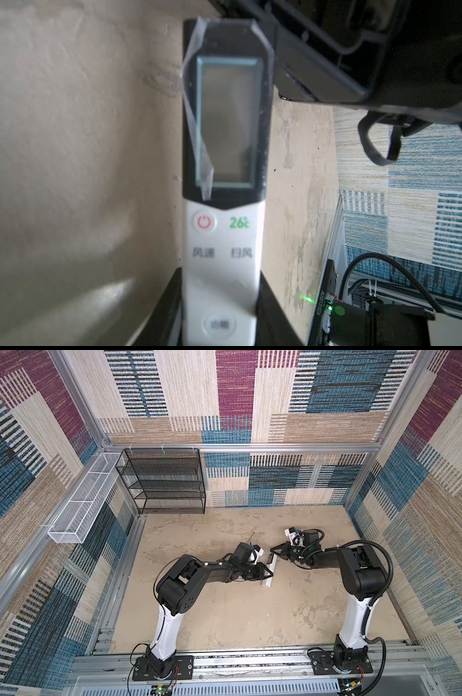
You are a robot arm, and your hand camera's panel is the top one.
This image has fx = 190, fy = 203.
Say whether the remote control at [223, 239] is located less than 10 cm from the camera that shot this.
yes
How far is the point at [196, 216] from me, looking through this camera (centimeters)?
about 6.2 cm
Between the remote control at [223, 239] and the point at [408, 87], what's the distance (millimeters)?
about 77 mm
